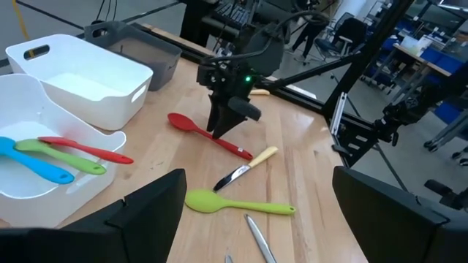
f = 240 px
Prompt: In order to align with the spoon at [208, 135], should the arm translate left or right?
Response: left

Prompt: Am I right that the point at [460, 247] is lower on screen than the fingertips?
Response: Yes.

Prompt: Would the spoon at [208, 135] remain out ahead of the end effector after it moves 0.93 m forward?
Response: No.

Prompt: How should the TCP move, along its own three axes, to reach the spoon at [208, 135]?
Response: 0.070 m left; 0.118 m down; 0.372 m forward.

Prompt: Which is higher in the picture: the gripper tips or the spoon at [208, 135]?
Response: The spoon at [208, 135].

